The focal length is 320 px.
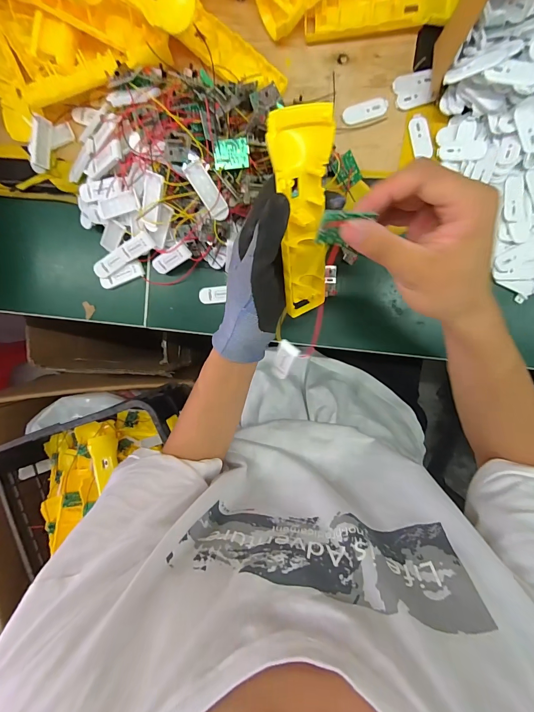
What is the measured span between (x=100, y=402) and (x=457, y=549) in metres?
0.71

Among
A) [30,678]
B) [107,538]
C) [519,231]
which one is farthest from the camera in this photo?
[519,231]

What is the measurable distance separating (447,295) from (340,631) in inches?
9.12

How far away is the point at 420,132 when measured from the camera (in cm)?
35.2

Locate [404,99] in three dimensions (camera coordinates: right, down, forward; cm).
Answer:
(15.0, -28.1, 34.7)

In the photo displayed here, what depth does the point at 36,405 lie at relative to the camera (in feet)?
2.52

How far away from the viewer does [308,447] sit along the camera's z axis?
43.5cm

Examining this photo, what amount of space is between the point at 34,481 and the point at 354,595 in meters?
0.74

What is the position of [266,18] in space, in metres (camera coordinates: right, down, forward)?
(0.000, -0.366, 0.344)

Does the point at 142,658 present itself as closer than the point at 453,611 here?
Yes

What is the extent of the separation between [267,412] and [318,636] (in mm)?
314

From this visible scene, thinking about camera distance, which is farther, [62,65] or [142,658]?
[62,65]

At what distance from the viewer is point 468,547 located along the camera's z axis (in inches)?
10.33

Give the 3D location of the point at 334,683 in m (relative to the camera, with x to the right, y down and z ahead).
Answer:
(0.038, 0.183, 0.177)

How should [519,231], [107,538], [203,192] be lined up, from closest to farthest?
1. [107,538]
2. [203,192]
3. [519,231]

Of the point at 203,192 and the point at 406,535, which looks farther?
the point at 203,192

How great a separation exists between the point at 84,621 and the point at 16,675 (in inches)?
1.38

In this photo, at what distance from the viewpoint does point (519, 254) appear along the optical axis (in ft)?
1.18

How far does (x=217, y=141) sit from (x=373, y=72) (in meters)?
0.20

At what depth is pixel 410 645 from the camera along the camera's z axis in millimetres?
197

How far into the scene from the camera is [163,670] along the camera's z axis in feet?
0.59

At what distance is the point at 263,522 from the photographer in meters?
0.32

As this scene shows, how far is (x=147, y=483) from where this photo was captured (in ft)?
1.08
